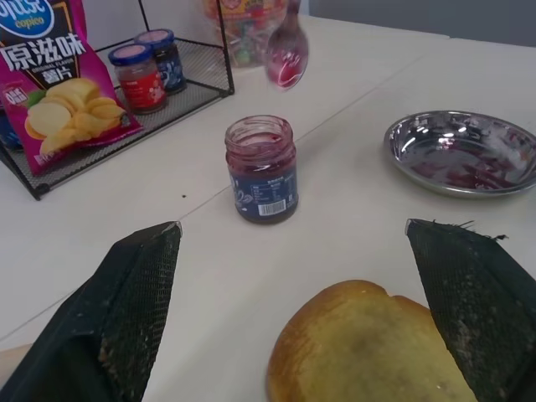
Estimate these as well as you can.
Input: width check, the jam at x=260, y=142 vs 100 millimeters: is it wider
[A] No
[B] Yes
Output: A
Input: Next: overall length of the jam at x=260, y=142.
[A] 195 millimeters
[B] 90 millimeters
[C] 133 millimeters
Output: B
Input: The bread slice — depth?
[A] 189 millimeters
[B] 1398 millimeters
[C] 369 millimeters
[D] 718 millimeters
Output: A
